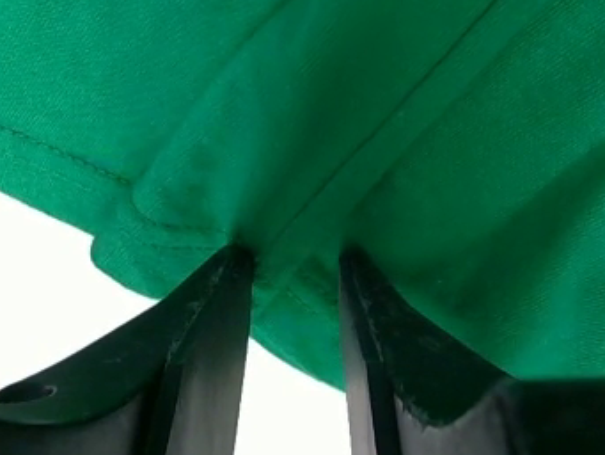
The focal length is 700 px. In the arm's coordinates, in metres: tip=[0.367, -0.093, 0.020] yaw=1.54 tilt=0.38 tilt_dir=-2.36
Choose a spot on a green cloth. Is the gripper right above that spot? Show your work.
Green cloth: at (506, 16)
Spot straight below the gripper: (288, 254)
Offset right in the picture ≈ 0.037 m
Offset up in the picture ≈ 0.057 m
Picture right, in the arm's axes = (cos(yaw), sin(yaw)) = (cos(1.54), sin(1.54)) = (0.031, 1.000)
Picture up, in the arm's axes = (-sin(yaw), cos(yaw)) = (-1.000, 0.031)
Move = offset right × picture right + offset up × picture up = 0.037 × (0.031, 1.000) + 0.057 × (-1.000, 0.031) = (-0.056, 0.039) m
New position = tip + move = (0.367, -0.093) + (-0.056, 0.039) = (0.311, -0.054) m
Distance to move = √((-0.056)² + 0.039²) = 0.068 m
Lined up (within 0.02 m)? 0.068 ≥ 0.02, so no
